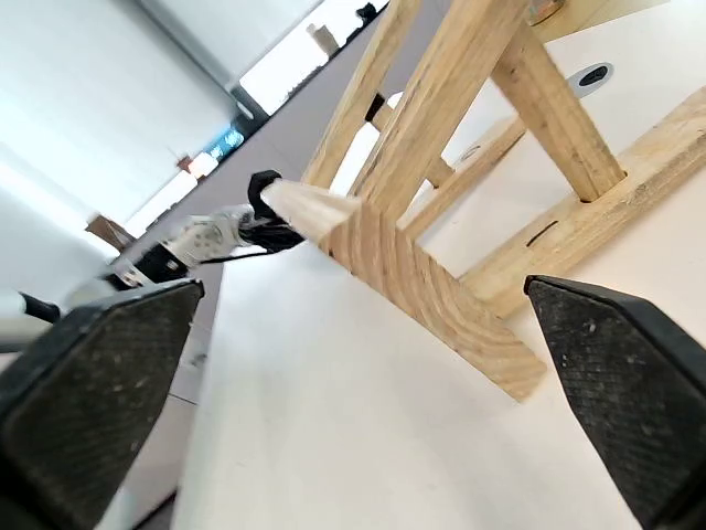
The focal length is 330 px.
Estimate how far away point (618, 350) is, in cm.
6.4
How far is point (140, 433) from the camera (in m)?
0.07
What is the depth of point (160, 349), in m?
0.08
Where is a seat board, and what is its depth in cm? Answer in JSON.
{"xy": [441, 299], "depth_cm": 15.0}
